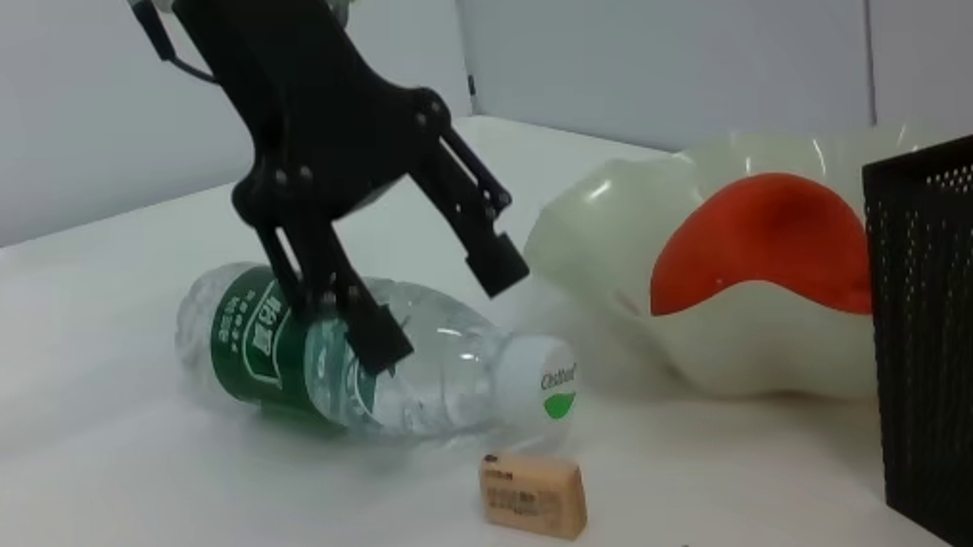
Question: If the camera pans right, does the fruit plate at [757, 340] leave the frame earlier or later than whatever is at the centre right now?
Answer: later

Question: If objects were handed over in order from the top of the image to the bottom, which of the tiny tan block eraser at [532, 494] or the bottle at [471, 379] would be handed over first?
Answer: the bottle

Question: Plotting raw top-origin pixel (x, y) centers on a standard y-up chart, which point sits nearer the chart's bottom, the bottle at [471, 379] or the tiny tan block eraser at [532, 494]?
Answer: the bottle

